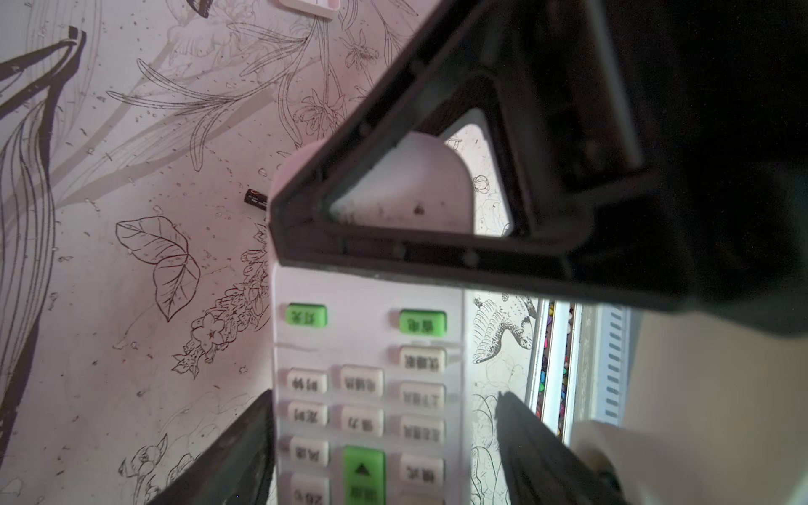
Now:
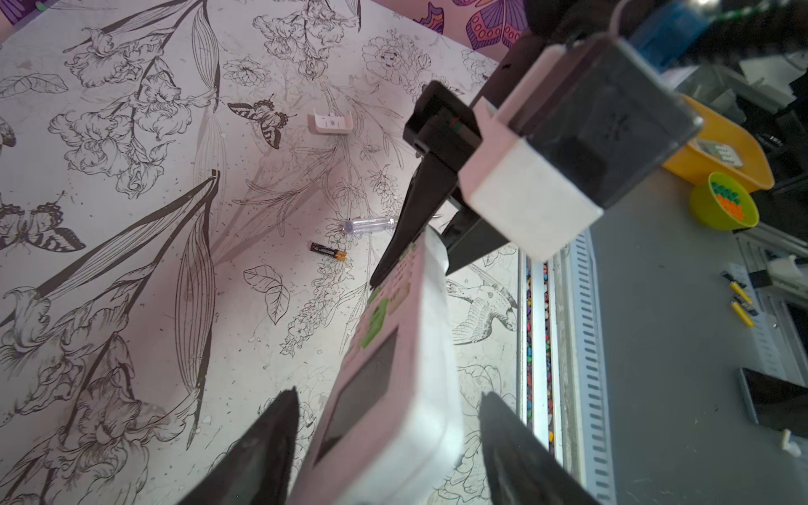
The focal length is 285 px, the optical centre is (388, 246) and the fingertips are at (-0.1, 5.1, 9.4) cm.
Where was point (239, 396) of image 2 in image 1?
[84, 443]
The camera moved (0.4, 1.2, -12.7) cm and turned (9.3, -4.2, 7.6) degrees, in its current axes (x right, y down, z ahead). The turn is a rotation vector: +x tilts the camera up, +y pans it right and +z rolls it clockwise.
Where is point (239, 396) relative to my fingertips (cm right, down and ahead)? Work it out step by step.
Match in image 1: (84, 443)
Lens distortion: small
Corrected for the turn = (84, 443) rotated by (-9.3, 4.2, -7.6) degrees = (119, 544)
Shift in y = 544 - 396 = 148 px
Pixels from centre = 544 - 246 = 298 px
Depth = (focal length * move down - pixels from centre * move ahead) / shift = (285 * 1.2 - 298 * (-12.7)) / 148 = (342 - (-3784.6)) / 148 = 4126.6 / 148 = 27.9 cm
Right of the camera ~ -14.6 cm
Down from the camera ~ 13.7 cm
Offset = (right, down, depth) - fingertips = (-14.6, 13.7, 27.9) - (-0.1, 5.1, 9.4) = (-14.5, 8.6, 18.5) cm
Would the fingertips close on that exact spot? no
